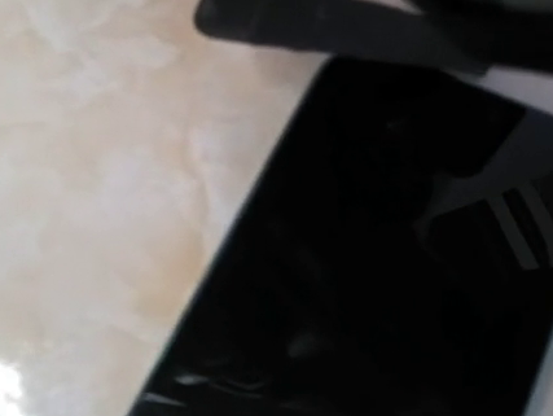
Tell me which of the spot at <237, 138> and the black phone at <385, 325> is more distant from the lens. spot at <237, 138>
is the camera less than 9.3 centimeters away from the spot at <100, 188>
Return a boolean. False
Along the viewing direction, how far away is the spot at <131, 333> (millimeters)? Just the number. 135
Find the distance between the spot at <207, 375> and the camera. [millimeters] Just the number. 129
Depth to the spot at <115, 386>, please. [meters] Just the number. 0.13
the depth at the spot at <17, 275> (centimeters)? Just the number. 14
